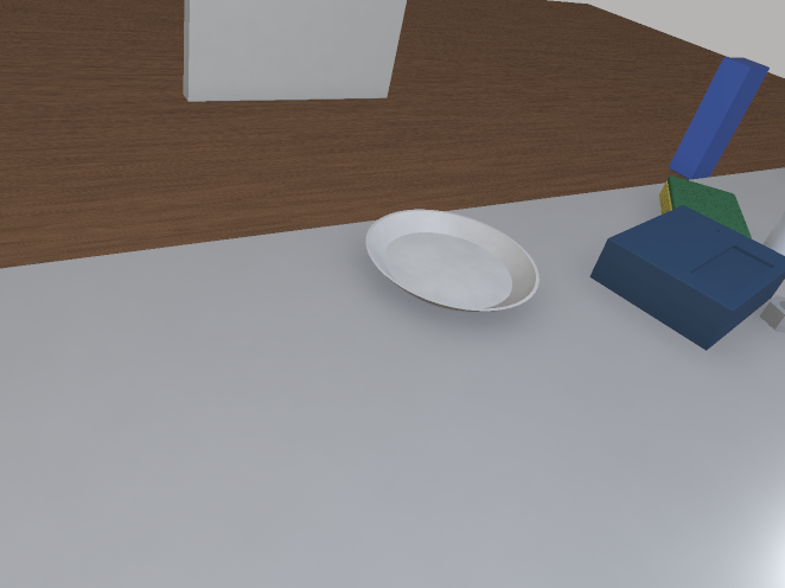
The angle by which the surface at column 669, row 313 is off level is 90 deg.
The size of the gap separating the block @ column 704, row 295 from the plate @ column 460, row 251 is 6 centimeters.
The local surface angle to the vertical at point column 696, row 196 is 90 deg.
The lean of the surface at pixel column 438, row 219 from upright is 49 deg.
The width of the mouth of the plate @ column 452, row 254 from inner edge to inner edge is 14 centimeters.
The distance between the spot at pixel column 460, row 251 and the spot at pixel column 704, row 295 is 19 centimeters.
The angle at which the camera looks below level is 36 deg.
